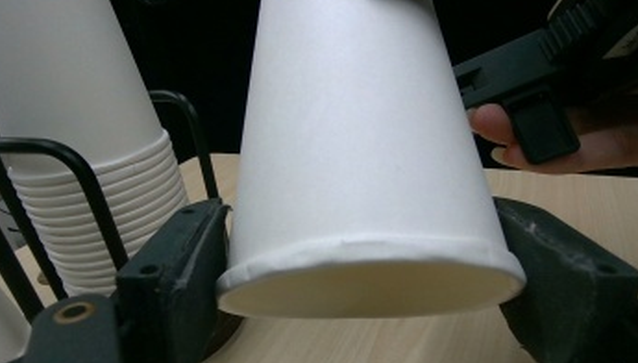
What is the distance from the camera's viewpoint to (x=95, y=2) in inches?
6.83

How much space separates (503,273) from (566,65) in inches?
4.73

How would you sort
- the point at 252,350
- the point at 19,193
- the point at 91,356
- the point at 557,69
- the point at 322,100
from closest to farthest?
the point at 91,356, the point at 322,100, the point at 557,69, the point at 19,193, the point at 252,350

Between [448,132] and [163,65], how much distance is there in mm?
1086

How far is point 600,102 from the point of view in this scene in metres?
0.162

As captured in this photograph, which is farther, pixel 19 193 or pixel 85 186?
pixel 19 193

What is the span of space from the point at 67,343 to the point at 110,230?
0.403 ft

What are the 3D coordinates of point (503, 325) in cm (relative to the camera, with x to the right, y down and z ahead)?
(9.8, 7.6, 20.7)

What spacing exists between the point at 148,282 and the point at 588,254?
71 millimetres

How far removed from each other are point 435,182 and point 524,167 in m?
0.116

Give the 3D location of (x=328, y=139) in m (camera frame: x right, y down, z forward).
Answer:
(0.002, -0.007, 0.069)

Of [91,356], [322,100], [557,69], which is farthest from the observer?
[557,69]

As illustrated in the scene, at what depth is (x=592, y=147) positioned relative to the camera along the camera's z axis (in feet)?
0.520

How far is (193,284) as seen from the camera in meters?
0.069

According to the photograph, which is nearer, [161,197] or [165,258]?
[165,258]

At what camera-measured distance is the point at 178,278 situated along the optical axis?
0.067 metres

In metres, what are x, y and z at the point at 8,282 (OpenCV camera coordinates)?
(-0.109, 0.035, 0.140)

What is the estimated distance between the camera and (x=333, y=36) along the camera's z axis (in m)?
0.080

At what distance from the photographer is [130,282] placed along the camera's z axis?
64 mm

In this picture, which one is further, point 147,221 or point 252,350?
point 252,350

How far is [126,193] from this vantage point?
0.182 metres

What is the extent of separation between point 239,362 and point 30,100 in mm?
153

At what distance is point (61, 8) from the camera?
0.162m
